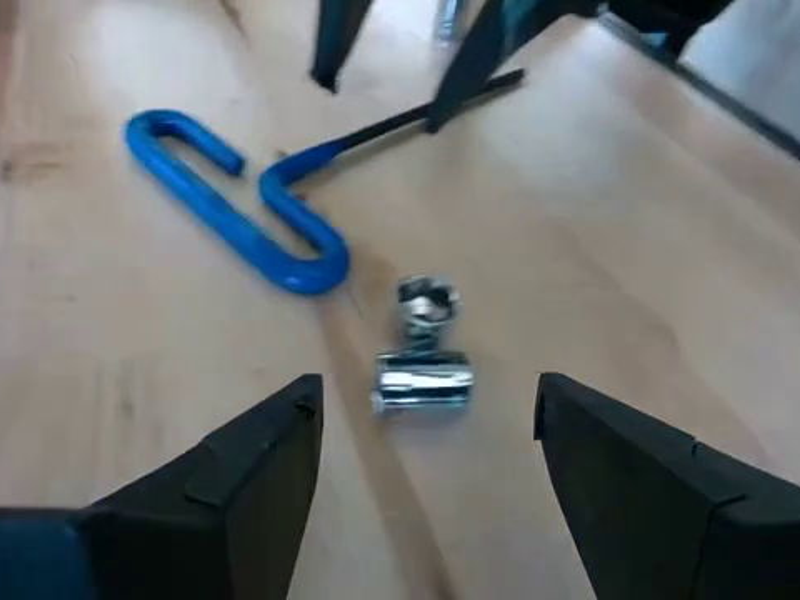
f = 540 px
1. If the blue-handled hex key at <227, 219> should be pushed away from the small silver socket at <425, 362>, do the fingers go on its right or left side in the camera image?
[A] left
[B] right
[B]
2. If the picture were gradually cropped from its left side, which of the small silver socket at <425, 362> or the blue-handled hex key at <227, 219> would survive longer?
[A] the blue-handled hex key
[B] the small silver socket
[B]
